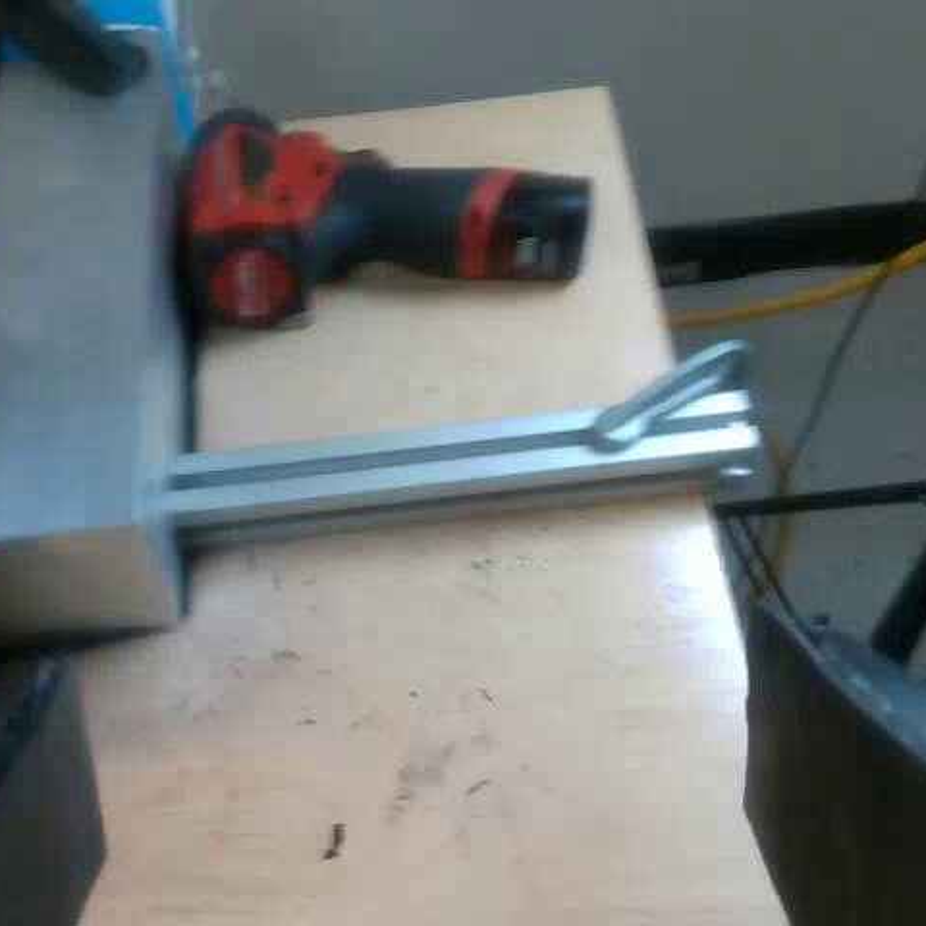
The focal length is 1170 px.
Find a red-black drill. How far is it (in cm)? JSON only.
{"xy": [282, 211], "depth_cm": 54.0}
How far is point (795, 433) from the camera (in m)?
1.459
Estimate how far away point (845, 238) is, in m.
1.542
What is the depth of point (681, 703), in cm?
45.5
